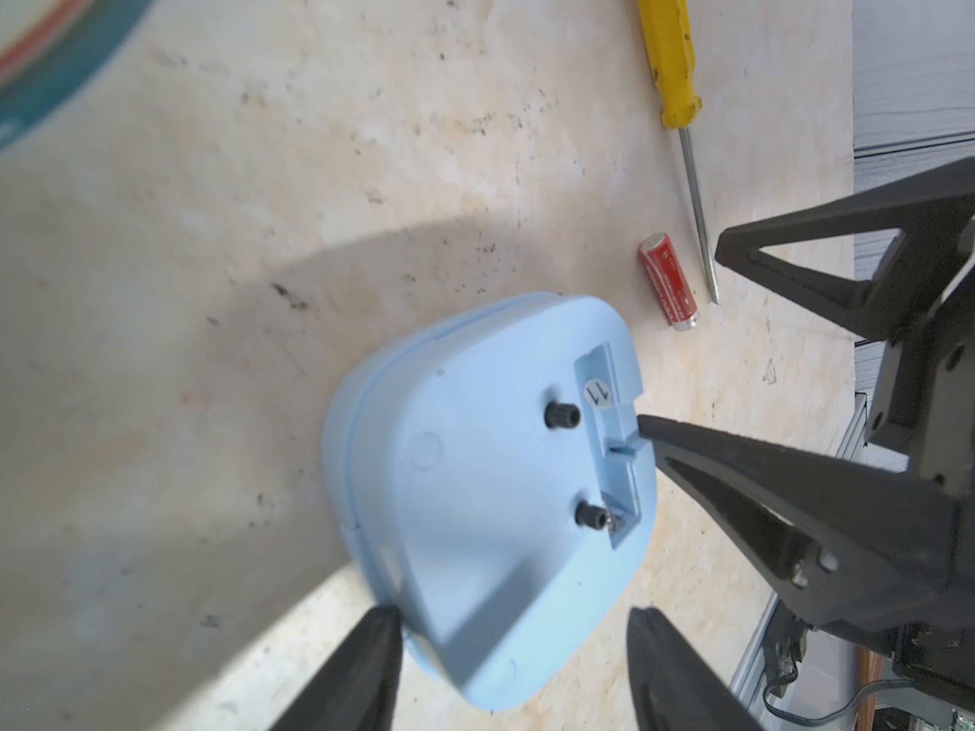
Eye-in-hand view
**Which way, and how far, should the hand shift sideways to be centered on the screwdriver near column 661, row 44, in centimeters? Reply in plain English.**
Lining my fingers up with the screwdriver near column 661, row 44 takes a sideways move of 6.6 cm to the right.

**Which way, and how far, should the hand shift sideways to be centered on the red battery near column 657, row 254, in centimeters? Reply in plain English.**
Lining my fingers up with the red battery near column 657, row 254 takes a sideways move of 6.7 cm to the right.

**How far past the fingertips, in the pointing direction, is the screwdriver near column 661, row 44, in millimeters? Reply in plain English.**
The forward distance from the fingertips along the tool axis to the screwdriver near column 661, row 44 is 149 mm.

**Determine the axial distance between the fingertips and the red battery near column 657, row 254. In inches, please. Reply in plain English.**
Projected onto the approach axis, the distance from the fingertips to the red battery near column 657, row 254 comes to 4.7 in.

